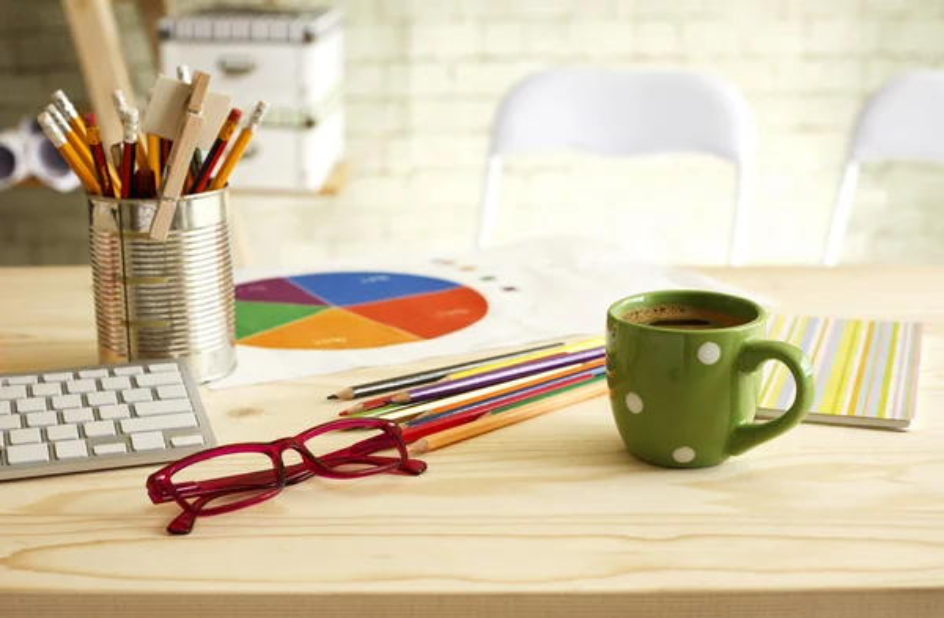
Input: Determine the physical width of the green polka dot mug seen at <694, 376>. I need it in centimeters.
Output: 10.2
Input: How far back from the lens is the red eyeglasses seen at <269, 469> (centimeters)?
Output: 89.6
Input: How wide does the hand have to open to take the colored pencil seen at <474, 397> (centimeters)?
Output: 0.7
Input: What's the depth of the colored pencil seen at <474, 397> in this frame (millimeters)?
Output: 984
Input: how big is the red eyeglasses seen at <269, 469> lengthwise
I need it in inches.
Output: 4.9
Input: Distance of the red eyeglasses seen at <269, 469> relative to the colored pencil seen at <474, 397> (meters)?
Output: 0.137
